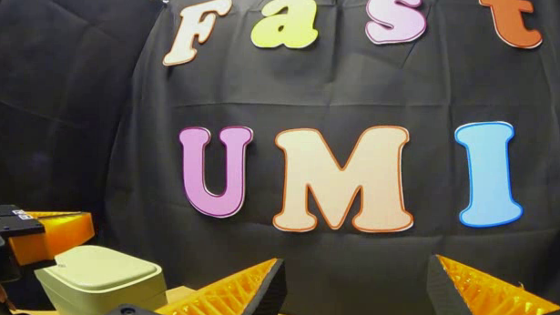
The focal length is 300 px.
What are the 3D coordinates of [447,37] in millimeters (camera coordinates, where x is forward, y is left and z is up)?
(673, -476, 400)

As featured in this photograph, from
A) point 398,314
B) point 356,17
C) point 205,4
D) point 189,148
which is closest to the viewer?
point 398,314

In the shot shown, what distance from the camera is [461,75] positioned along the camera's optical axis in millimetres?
644

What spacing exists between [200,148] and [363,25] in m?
0.678

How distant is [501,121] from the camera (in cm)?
58.1

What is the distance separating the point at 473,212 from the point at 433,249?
14.6cm

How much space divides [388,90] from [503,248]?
580 mm

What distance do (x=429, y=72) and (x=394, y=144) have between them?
256 millimetres

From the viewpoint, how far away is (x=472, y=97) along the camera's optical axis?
2.048 ft

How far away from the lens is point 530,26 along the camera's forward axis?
1.822 feet

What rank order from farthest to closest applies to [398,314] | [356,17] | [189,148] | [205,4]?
[205,4] → [189,148] → [356,17] → [398,314]

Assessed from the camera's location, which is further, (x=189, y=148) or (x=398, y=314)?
(x=189, y=148)

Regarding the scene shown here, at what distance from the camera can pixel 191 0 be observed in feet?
3.552

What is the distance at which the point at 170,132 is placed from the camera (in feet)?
3.204

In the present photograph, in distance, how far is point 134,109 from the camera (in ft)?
3.529

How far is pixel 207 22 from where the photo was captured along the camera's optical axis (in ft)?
3.290

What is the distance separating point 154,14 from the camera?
1.094 metres

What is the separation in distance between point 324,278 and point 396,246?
0.220 meters

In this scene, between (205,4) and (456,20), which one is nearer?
(456,20)

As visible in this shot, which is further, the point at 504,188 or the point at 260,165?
the point at 260,165

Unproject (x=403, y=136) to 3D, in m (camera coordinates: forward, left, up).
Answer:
(0.687, -0.315, 0.059)

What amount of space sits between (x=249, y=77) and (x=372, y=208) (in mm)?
578

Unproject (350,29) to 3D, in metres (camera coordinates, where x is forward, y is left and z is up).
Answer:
(0.797, -0.201, 0.450)
